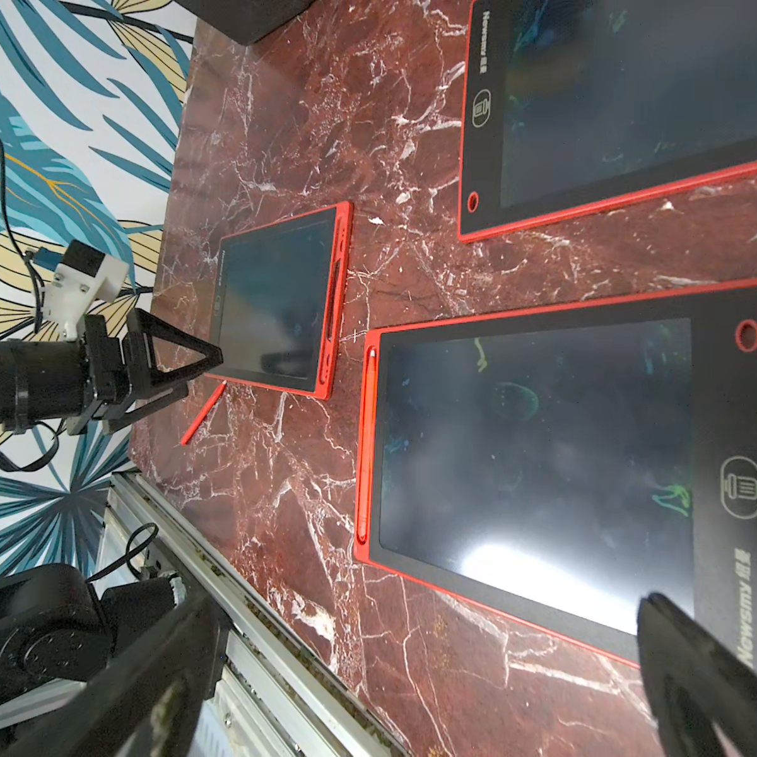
- What two moves in the plane perpendicular to the gripper's axis would put the TCP in line with the writing tablet at pixel (627,101)? I need it in cm. Digits only. Count left and up as positive.
= -9.3, 10.5
- How far would my fingertips travel in a straight line to get to the thin red stylus at pixel (219,390)? I need it in cm. Digits only.
= 41.1
- Give the lateral move that would center the gripper on the small tablet at pixel (282,269). I need it in cm. Digits only. Count left as positive.
= 12.7
- Is the writing tablet at pixel (627,101) still farther away than 40 cm along the line the tool tip is pointing?
= No.
- By how much should the gripper move forward to bring its tips level with the small tablet at pixel (282,269)? I need it in cm. Digits only.
= 31.5
